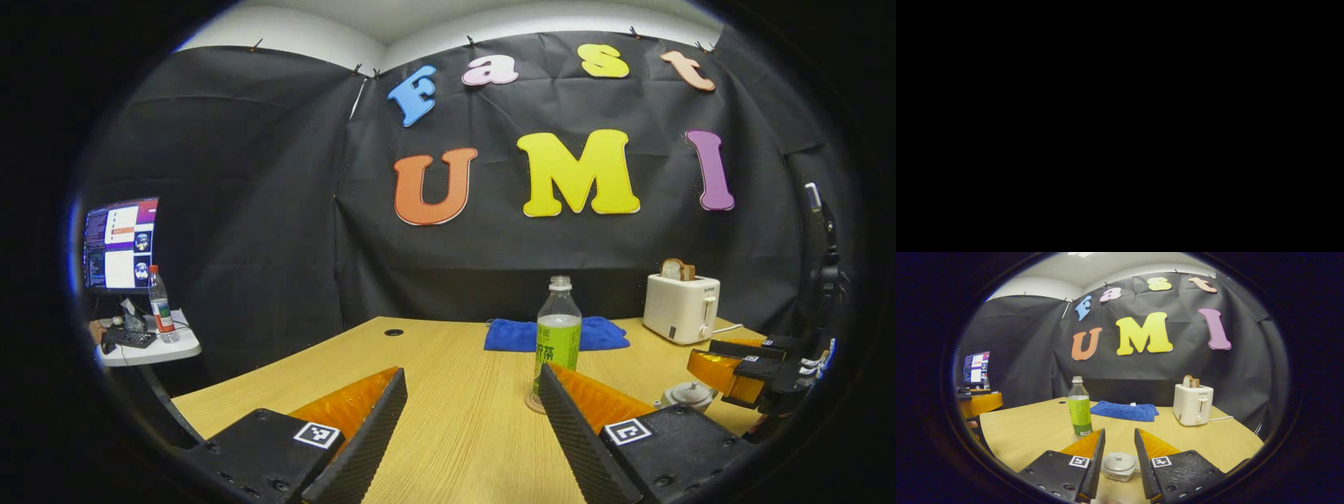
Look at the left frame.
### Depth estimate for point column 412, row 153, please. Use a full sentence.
The z-distance from the camera to point column 412, row 153 is 34.5 in.

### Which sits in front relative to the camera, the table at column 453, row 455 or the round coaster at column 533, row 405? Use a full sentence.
Of the round coaster at column 533, row 405 and the table at column 453, row 455, the one nearer the lens is the table.

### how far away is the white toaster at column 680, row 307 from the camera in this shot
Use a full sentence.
Looking through the camera, the white toaster at column 680, row 307 is about 14.5 in away.

